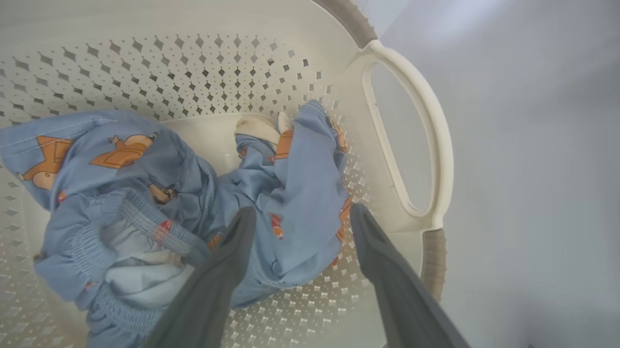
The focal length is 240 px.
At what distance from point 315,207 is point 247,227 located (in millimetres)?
57

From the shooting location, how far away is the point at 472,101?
0.374 m

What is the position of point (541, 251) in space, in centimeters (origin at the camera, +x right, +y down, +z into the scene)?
(36.6, 10.2, 36.2)

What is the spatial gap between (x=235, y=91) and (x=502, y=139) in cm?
41.7

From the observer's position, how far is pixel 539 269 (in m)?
0.354

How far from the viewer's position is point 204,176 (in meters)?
0.225

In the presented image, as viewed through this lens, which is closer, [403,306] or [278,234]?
[403,306]

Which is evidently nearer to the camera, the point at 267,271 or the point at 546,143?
the point at 267,271

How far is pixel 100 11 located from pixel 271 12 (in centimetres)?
9.6

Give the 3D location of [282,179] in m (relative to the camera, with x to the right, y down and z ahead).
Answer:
(-0.018, -0.005, 0.151)

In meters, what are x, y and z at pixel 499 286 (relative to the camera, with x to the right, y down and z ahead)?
(0.266, 0.141, 0.326)

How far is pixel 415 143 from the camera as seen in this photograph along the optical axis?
1.080 feet

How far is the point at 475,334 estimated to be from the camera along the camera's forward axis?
301 mm

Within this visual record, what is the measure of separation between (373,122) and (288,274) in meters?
0.111

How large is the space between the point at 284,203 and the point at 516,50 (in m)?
0.576

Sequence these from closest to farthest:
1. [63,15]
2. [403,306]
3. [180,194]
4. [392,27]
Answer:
[403,306]
[63,15]
[180,194]
[392,27]

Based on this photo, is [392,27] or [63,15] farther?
[392,27]

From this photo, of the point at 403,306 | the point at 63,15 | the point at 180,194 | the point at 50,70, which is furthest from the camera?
the point at 180,194

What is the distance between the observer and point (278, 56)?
0.180 meters

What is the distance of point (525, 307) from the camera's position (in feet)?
1.093

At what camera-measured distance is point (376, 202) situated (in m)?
0.167

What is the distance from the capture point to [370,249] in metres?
0.080

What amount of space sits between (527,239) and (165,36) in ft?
1.682
